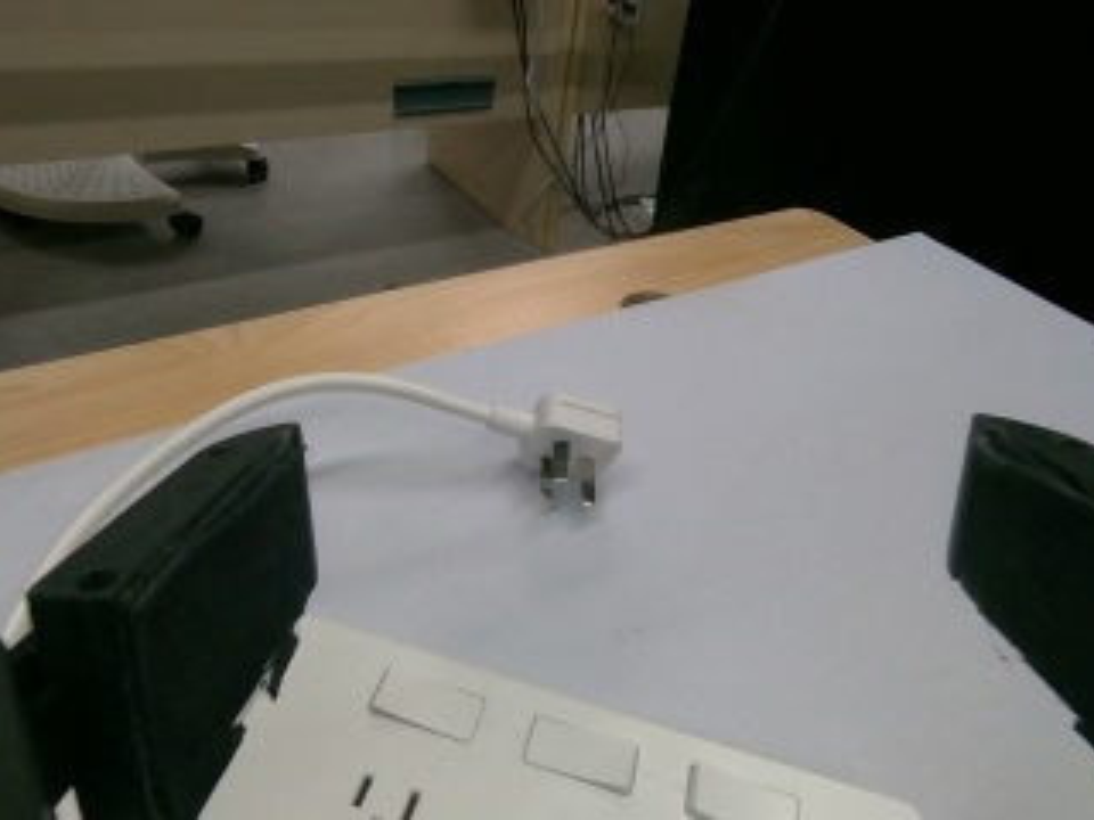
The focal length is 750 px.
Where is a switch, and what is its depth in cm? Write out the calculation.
Location: (596, 760)
Edge pixels: (531, 741), (633, 770)
Size in the image = sqrt((633 - 531)^2 + (770 - 741)^2) = 106 px
True size ≈ 2.8 cm
Depth = focal length * true size / size in the image = 750 * 2.8 / 106 = 19.8 cm
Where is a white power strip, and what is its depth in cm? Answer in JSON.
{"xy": [401, 736], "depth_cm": 19.6}
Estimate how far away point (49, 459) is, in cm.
28.4
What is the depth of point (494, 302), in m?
0.452
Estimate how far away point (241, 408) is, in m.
0.261
